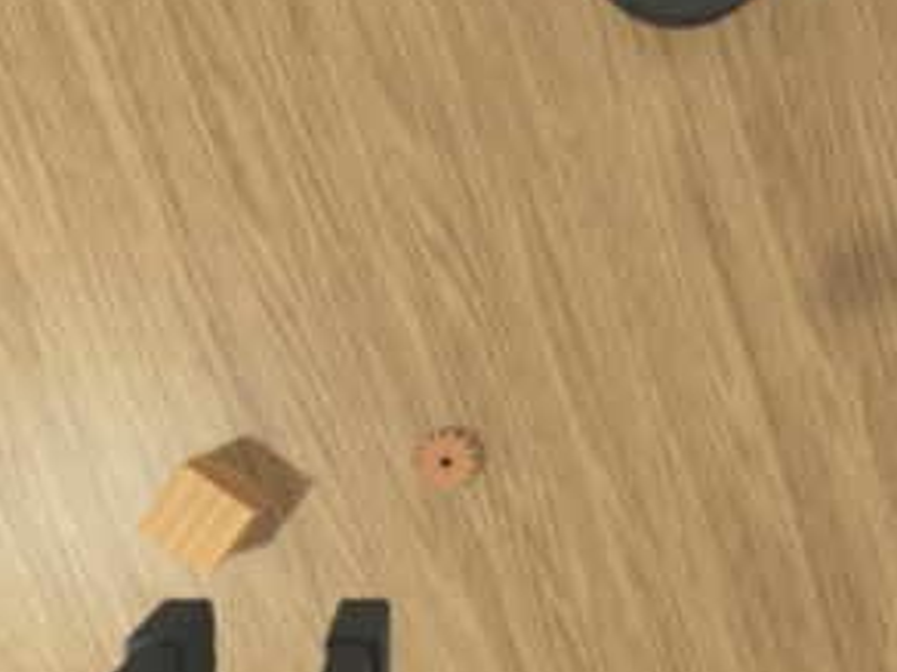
Centering the tool tip on the spot at (x=608, y=13) calls for a sideways translation of 10 cm to the right.
The approach depth from the fingertips to the block is about 21 cm.
For the spot at (x=741, y=97) versus the gear, the item nearer the tool tip is the gear.
